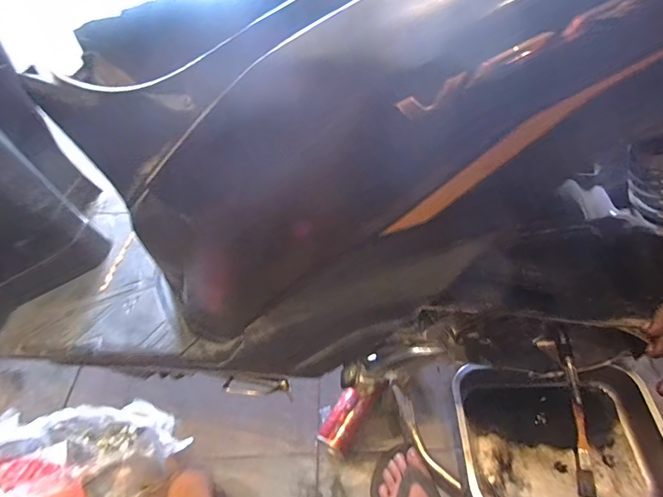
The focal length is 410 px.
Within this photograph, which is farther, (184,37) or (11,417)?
(11,417)

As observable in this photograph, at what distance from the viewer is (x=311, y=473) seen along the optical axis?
757 millimetres

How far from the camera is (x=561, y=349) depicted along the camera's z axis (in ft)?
1.823

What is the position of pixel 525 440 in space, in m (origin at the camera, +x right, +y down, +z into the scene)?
(0.380, 0.376, 0.764)

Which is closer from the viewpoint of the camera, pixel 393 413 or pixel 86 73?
pixel 86 73

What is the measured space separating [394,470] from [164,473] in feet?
1.343

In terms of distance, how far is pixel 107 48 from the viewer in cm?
51.8

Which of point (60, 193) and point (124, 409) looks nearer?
point (60, 193)

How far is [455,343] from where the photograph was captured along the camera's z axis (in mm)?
639

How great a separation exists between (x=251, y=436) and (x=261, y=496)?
4.65 inches

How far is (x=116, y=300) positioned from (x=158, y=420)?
300mm

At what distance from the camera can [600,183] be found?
0.418 meters

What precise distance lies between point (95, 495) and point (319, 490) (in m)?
0.392

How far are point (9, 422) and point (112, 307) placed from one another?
0.398 metres

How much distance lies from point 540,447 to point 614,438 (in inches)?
6.08

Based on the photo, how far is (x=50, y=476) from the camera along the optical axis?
77.1 cm

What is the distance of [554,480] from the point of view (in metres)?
0.703

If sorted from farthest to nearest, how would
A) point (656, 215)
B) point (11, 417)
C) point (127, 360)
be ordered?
1. point (11, 417)
2. point (127, 360)
3. point (656, 215)

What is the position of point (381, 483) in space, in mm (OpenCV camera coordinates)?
(92, 429, 727)

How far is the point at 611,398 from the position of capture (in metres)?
0.777

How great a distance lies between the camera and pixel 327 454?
0.776 m

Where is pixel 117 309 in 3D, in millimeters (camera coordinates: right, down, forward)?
(-338, 98, 664)

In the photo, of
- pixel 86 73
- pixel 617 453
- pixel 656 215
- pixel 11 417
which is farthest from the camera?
pixel 11 417
